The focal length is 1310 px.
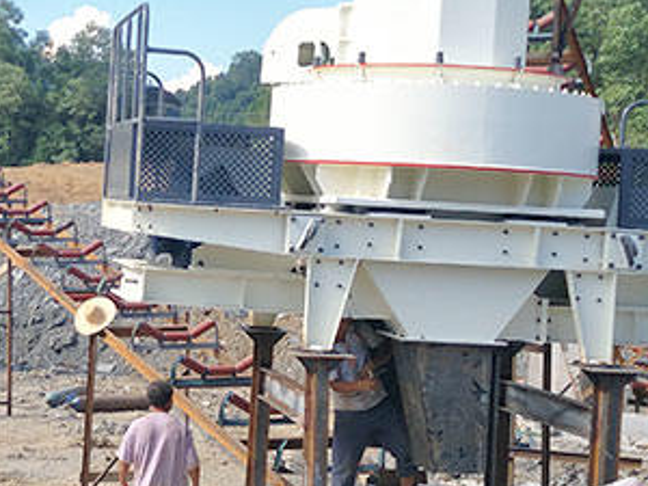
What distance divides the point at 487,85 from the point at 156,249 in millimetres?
2191

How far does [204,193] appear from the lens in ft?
22.8

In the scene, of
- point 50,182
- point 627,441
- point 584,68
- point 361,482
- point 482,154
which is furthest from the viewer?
point 50,182

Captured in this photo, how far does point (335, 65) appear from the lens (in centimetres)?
721

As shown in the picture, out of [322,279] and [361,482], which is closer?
[322,279]

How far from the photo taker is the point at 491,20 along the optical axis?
7.22m

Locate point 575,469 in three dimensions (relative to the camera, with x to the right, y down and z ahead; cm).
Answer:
(278, 255, 1539)

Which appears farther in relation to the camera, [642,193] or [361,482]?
[361,482]

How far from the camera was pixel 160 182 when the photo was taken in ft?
22.9

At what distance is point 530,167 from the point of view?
6986 mm

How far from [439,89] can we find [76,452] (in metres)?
9.15

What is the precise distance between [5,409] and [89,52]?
44.9m

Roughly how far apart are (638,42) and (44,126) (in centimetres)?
1970

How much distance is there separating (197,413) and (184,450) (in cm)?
143

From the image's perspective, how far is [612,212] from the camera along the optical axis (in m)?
7.50

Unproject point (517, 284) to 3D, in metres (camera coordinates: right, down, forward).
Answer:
(1.01, 0.22, 7.23)

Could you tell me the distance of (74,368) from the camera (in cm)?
2226

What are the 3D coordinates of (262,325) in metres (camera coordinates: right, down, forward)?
(-0.41, 0.54, 8.70)

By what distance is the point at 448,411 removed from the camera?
7743 mm

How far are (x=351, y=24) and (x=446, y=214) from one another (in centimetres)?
120

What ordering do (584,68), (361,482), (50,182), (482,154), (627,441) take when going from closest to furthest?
1. (482,154)
2. (584,68)
3. (361,482)
4. (627,441)
5. (50,182)

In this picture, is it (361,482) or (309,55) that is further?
(361,482)

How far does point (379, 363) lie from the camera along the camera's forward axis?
804 cm
